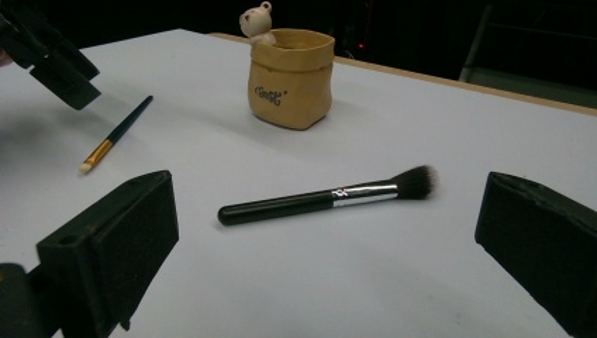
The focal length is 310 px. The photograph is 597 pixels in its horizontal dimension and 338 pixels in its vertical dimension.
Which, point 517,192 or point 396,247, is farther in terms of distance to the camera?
point 396,247

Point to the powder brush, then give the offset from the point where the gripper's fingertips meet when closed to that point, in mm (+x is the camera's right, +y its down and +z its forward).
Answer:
(331, 195), offset (13, 11, 89)

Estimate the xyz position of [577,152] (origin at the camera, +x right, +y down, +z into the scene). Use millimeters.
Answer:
(249, -14, 270)

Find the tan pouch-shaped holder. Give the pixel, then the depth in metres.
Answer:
(292, 78), 0.266 metres

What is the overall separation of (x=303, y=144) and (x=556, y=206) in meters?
0.217

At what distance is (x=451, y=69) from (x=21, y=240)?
1773 millimetres

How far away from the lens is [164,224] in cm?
7.8

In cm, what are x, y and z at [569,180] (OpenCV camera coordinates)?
(21.1, 0.9, 23.6)

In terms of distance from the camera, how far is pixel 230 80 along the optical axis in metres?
0.408

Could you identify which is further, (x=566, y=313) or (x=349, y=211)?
(x=349, y=211)

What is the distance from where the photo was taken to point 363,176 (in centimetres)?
23.7

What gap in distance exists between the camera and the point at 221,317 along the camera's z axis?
0.478 ft

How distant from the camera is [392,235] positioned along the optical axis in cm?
18.9

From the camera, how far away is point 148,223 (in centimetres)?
7.1

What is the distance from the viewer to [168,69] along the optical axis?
1.442ft

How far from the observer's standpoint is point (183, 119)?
1.039ft

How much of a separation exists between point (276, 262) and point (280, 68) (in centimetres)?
16.6

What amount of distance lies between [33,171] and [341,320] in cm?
26.0

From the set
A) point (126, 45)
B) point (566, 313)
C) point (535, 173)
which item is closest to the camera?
point (566, 313)
